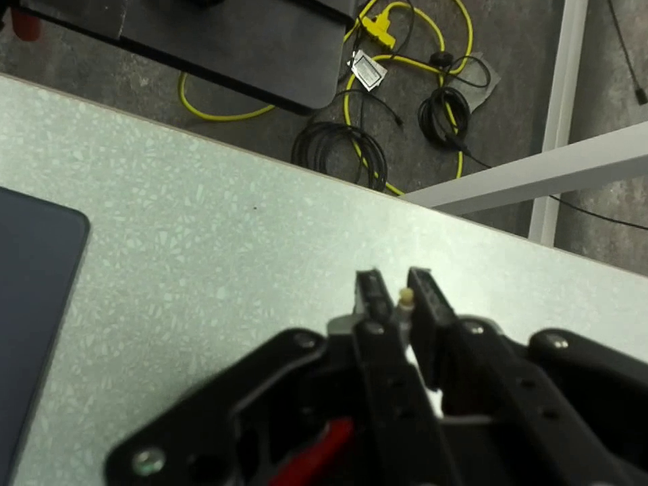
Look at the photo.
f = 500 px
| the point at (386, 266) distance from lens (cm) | 34.8 |
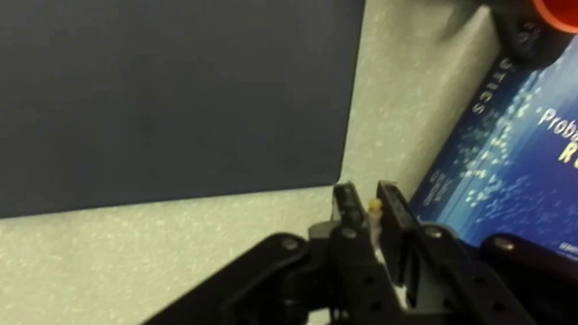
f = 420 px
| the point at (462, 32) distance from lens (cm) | 31.0 |
